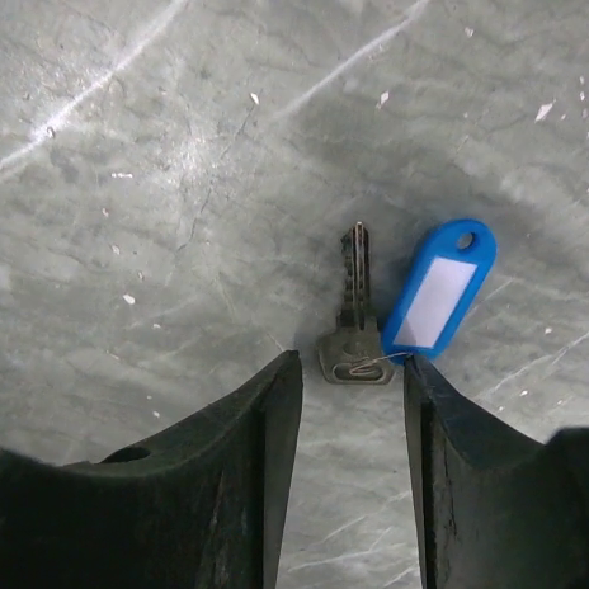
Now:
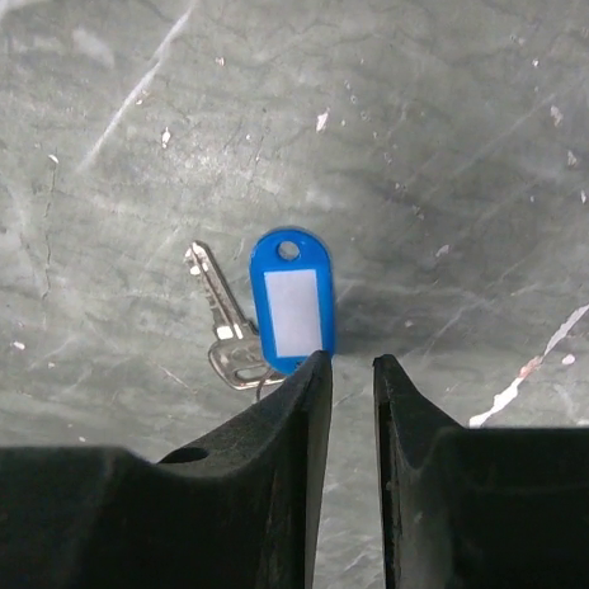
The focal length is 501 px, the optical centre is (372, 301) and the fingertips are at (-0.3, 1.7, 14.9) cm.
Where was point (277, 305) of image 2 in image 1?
[428, 294]
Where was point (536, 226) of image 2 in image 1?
out of view
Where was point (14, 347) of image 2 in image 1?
[122, 300]
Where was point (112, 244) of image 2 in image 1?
[280, 202]
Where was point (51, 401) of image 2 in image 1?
[139, 367]
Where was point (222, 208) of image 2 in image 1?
[411, 183]
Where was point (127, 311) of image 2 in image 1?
[266, 277]
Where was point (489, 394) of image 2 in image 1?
out of view
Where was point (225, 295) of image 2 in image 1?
[363, 282]
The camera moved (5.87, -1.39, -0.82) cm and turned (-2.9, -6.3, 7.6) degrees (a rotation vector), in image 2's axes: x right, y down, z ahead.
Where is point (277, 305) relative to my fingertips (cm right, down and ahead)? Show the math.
Same point in image 1: (428, 294)
Lens distortion: small
Without the rotation = (428, 294) rotated by (2.9, 6.3, -7.6) degrees = (482, 257)
Shift in x = 482 - 277 = 205 px
Pixels from centre = 482 - 372 = 110 px
Depth = (focal length * move right - pixels from centre * move ahead) / shift = (501 * 5.87 - 110 * (-0.82)) / 205 = (2940.87 - (-90.2)) / 205 = 3031.07 / 205 = 14.8 cm
Right of the camera = (x - centre x) * depth / focal length = (277 - 372) * 14.8 / 501 = -2.8 cm
Down from the camera = (y - centre y) * depth / focal length = (305 - 301) * 14.8 / 501 = 0.1 cm
From the fingertips = (right, down, depth) - fingertips = (-2.8, 0.1, 14.8) - (-0.3, 1.7, 14.9) = (-2.5, -1.6, -0.1) cm
Between the fingers? maybe
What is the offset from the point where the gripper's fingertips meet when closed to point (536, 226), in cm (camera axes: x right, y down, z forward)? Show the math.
Same point in image 1: out of view, so can't triangulate
Depth: about 13.4 cm
Right of the camera = (x - centre x) * depth / focal length = (536 - 372) * 13.4 / 501 = 4.4 cm
Down from the camera = (y - centre y) * depth / focal length = (226 - 301) * 13.4 / 501 = -2.0 cm
From the fingertips = (right, down, depth) - fingertips = (4.4, -2.0, 13.4) - (-0.3, 1.7, 14.9) = (4.7, -3.7, -1.5) cm
Between the fingers? no
